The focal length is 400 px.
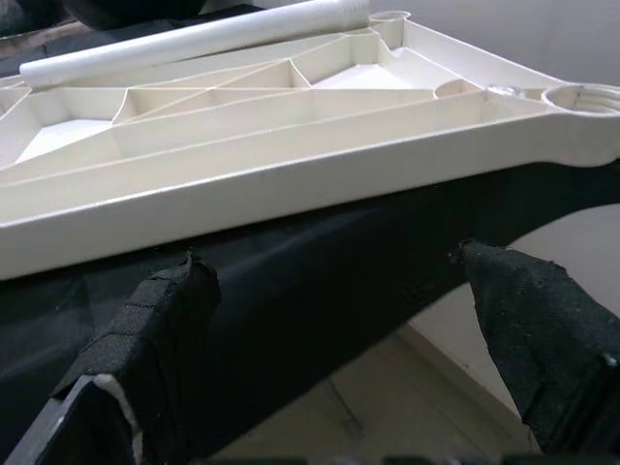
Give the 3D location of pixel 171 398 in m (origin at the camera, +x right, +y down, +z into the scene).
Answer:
(-0.027, 0.031, 0.074)

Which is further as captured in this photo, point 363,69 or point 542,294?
point 363,69

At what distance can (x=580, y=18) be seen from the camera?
16.03 inches

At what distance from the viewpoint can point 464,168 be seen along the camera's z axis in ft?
0.81

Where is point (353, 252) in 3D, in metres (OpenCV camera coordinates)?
(0.026, 0.011, 0.248)

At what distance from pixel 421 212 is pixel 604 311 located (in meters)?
0.20

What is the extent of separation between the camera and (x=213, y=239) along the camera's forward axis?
24.4 cm

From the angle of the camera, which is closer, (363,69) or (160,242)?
(160,242)

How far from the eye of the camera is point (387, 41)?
1.584ft

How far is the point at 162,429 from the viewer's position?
71mm

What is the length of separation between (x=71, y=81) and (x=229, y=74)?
18.3 centimetres

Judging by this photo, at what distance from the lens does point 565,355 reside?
0.06 metres

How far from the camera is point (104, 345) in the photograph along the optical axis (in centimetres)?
6.5

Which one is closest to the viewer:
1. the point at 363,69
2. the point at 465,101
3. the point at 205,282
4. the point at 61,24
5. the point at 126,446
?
the point at 126,446

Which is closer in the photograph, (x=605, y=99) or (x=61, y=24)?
(x=605, y=99)

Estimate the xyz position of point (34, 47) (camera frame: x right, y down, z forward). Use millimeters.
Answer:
(-556, -375, 775)

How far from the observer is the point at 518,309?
0.08m

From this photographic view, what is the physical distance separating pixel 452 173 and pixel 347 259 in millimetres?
87

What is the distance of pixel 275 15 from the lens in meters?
0.46

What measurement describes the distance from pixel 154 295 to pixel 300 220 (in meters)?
0.17

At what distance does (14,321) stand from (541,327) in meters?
0.25

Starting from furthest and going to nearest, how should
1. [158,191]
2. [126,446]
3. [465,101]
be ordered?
[465,101]
[158,191]
[126,446]

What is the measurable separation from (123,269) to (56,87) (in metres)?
0.32
